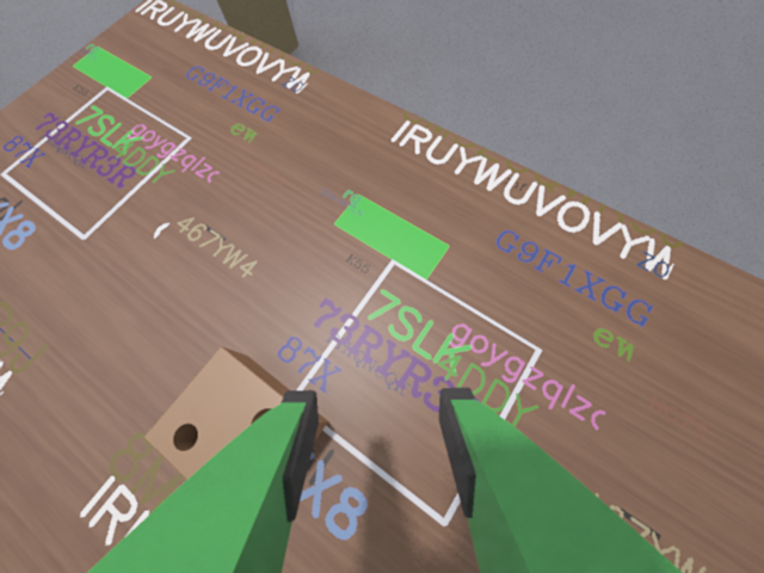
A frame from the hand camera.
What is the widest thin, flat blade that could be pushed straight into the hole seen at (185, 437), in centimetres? 1.3 cm
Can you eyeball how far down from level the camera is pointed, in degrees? 70°
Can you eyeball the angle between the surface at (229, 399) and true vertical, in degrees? 90°
